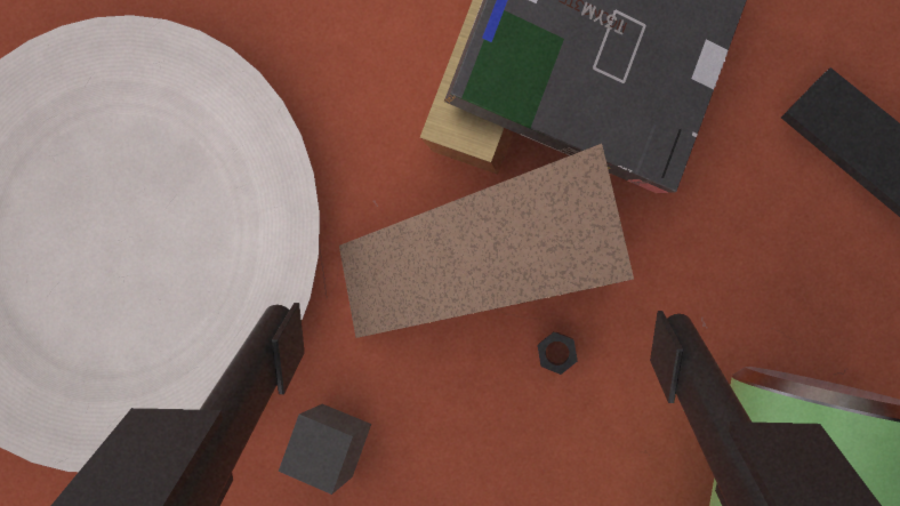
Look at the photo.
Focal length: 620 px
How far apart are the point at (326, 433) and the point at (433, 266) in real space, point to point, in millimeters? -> 85 mm
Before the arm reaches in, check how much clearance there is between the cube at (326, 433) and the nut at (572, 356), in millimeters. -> 83 mm
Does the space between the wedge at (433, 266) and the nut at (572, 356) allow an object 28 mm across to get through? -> no
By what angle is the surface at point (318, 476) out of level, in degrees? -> 0°
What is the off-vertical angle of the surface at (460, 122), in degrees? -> 90°
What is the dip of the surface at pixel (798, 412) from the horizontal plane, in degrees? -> 36°
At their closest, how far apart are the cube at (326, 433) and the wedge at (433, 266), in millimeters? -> 34 mm
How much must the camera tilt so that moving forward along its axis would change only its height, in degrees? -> 11°
